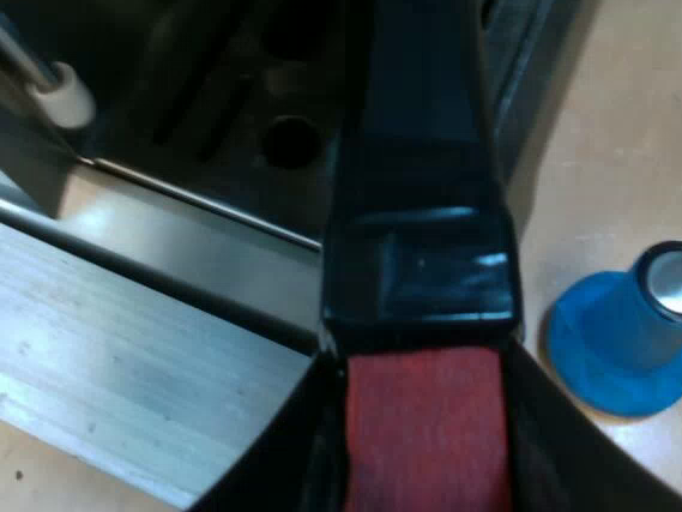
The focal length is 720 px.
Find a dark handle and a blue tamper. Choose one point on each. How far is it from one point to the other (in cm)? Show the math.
Dark handle: pixel (414, 175), depth ~ 10.0 cm
Blue tamper: pixel (629, 331), depth ~ 21.1 cm
Gap in the image plane ~ 7.4 cm
Depth gap = 21.1 - 10.0 = 11.1 cm
Total distance = sqrt(gap in the image plane**2 + depth gap**2) = sqrt(7.4**2 + 11.1**2) = 13.3 cm
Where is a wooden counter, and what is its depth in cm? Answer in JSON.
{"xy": [673, 118], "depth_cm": 29.8}
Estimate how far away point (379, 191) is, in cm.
9.8
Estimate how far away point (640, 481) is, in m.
0.08
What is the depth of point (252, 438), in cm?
19.9
